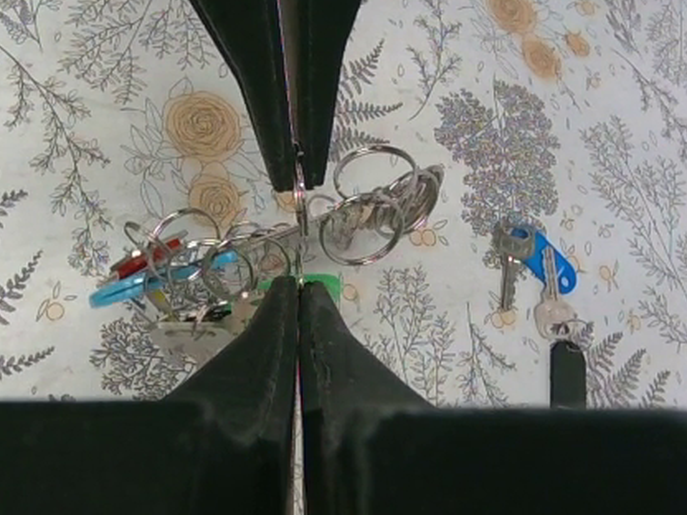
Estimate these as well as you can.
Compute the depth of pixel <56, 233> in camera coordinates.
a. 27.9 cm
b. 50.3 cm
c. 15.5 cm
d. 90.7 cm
a
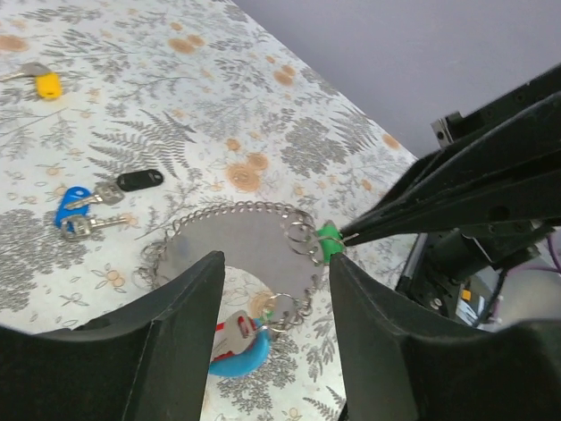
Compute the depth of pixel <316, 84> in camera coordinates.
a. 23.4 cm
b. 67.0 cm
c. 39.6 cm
b
